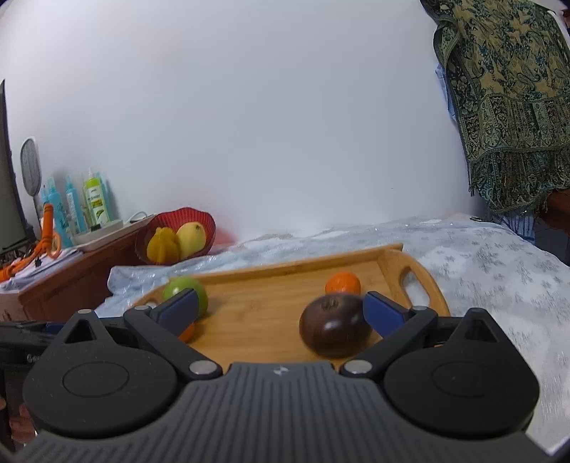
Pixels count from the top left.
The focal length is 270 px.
need distance the purple fruit @ column 335, row 326 to the apple @ column 186, row 281
I need it in inches.
Answer:
~7.9 inches
Find the distance between the apple @ column 186, row 281 and the camera. I need it in inches.
Answer:
~12.3 inches
Order pixel column 156, row 284 and the purple fruit @ column 335, row 326 by distance to the camera: which is closest?
Answer:
the purple fruit @ column 335, row 326
Identify whichever of pixel column 331, row 445 and pixel column 127, row 30 lies farther from the camera.
Answer:
pixel column 127, row 30
I want to know how far pixel column 415, row 250 is from the camera. I need it in inches.
Answer:
~15.2 inches
is pixel column 187, row 271 nearer to camera compared to pixel column 238, row 327
Yes or no?
Answer:
no
How far off is pixel column 187, row 271 from pixel column 187, row 171? I need it in inches.
Answer:
~14.1 inches
